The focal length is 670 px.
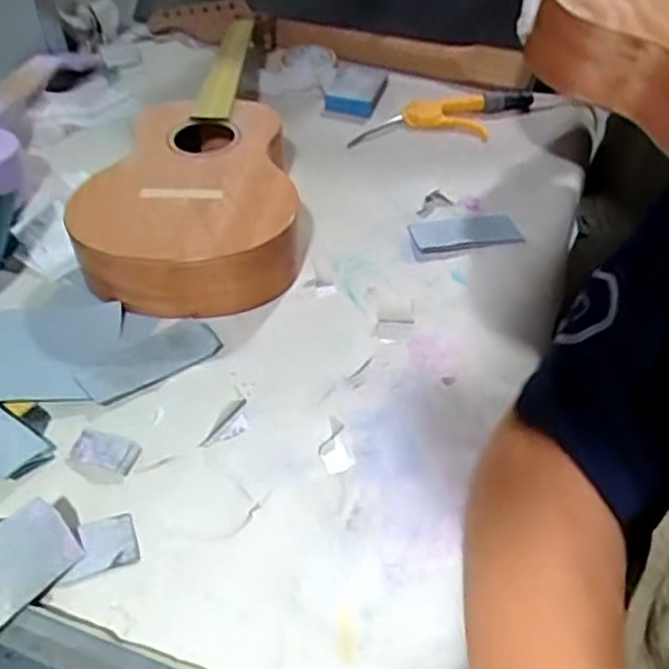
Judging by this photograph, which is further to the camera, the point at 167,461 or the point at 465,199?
the point at 465,199

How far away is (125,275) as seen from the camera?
64.9cm

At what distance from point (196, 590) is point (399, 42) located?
741 millimetres

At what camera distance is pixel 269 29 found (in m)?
0.918

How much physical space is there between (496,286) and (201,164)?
0.339 meters

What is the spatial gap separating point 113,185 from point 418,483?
1.398ft

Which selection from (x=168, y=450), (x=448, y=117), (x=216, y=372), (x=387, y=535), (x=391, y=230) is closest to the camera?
(x=387, y=535)

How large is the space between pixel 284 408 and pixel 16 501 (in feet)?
0.749

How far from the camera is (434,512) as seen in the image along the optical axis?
52.8 centimetres

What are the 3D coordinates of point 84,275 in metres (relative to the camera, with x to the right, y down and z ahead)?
(-0.266, -0.063, 0.716)

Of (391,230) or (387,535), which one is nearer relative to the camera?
(387,535)

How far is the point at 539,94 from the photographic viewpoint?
3.028 feet

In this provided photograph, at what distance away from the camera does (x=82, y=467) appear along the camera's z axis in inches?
22.02

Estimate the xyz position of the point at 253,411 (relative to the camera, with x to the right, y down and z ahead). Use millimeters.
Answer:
(-72, 68, 596)

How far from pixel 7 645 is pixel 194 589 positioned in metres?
0.125

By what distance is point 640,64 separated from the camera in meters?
0.608

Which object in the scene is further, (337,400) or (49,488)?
(337,400)

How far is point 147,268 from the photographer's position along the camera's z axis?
0.634 m

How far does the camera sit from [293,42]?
3.087 ft

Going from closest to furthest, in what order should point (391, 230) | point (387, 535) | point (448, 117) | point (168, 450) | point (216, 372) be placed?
point (387, 535)
point (168, 450)
point (216, 372)
point (391, 230)
point (448, 117)

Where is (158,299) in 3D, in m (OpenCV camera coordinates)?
(-0.173, -0.035, 0.661)

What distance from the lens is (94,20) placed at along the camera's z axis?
1121mm

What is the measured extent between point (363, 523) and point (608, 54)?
0.518 metres
